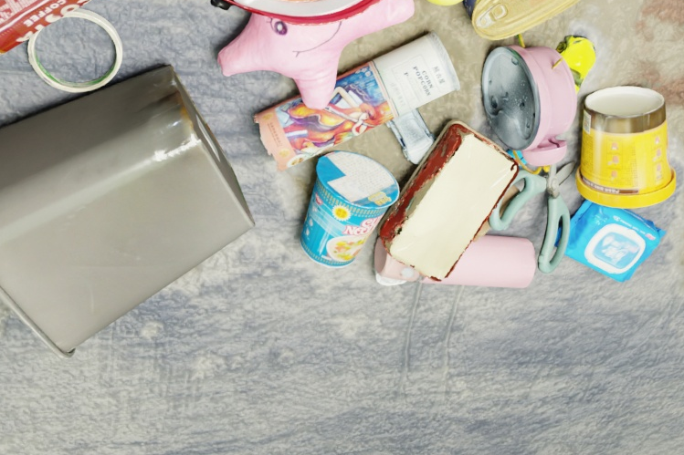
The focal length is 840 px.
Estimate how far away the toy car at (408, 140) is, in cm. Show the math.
Edge pixels: (392, 119), (418, 163)
Physical size parallel to the image plane ≈ 5.9 cm
Size in pixels = √((418 − 392)² + (163 − 119)²) = 51 px
Distance from the camera = focal length × physical size ÷ size in pixels = 840 × 5.9 ÷ 51 = 97.2 cm
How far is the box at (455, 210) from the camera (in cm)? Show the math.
Edge pixels: (486, 137), (391, 278)
Physical size parallel to the image plane ≈ 19.2 cm
Size in pixels = √((486 − 391)² + (278 − 137)²) = 170 px
Distance from the camera = focal length × physical size ÷ size in pixels = 840 × 19.2 ÷ 170 = 94.9 cm
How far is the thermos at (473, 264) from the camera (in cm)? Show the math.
Edge pixels: (374, 258), (535, 261)
Physical size parallel to the image plane ≈ 20.4 cm
Size in pixels = √((535 − 374)² + (261 − 258)²) = 161 px
Distance from the camera = focal length × physical size ÷ size in pixels = 840 × 20.4 ÷ 161 = 106.4 cm
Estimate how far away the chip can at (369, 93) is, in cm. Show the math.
Edge pixels: (263, 144), (449, 57)
Physical size parallel to the image plane ≈ 22.2 cm
Size in pixels = √((449 − 263)² + (144 − 57)²) = 205 px
Distance from the camera = focal length × physical size ÷ size in pixels = 840 × 22.2 ÷ 205 = 91.0 cm
